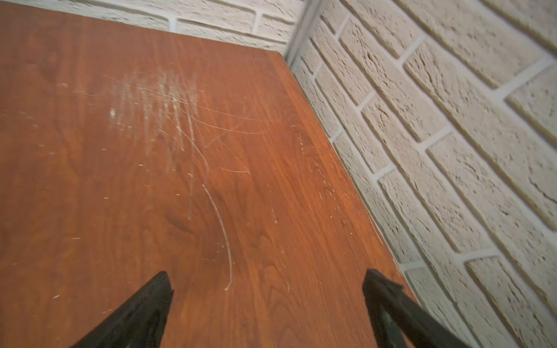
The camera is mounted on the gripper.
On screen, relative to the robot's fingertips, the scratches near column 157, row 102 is higher.
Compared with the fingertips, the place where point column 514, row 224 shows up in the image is higher.
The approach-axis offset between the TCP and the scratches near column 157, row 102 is 23.8 centimeters.
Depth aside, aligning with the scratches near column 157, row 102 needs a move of 16.8 centimeters left and 4.3 centimeters up.
